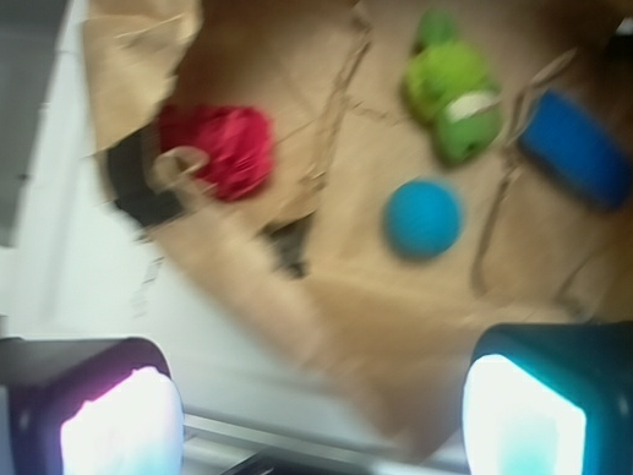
(1) i need the depth for the surface at (x=196, y=124)
Tell me briefly.
Solution: Close to 7.8 in.
(2) please estimate depth for the surface at (x=391, y=267)
Tell me briefly.
Solution: Roughly 9.2 in from the viewpoint.
(3) What's the z-distance of the surface at (x=533, y=107) from the camera? Answer in a sentence.
Solution: That's 8.6 in.
(4) Is the surface at (x=407, y=340) further back in the scene than the surface at (x=257, y=347)?
Solution: no
(5) What's the range from the camera to the surface at (x=244, y=45)? Tell me briefly.
Solution: Close to 9.0 in.
(6) What's the as-the-crow-flies distance from the surface at (x=391, y=267) to the surface at (x=407, y=340)? Tell me briefly.
Solution: 2.0 in
